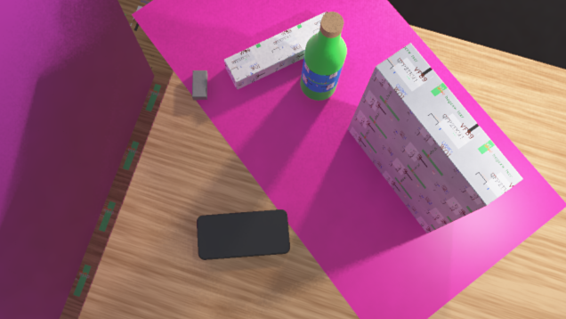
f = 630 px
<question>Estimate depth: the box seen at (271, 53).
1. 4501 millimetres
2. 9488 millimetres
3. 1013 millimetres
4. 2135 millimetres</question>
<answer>3</answer>
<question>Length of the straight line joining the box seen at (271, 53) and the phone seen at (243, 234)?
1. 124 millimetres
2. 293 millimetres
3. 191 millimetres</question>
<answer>2</answer>
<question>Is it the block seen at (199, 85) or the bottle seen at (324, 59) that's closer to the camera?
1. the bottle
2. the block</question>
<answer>1</answer>
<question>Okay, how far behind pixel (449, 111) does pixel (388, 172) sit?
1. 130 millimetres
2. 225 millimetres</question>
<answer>2</answer>
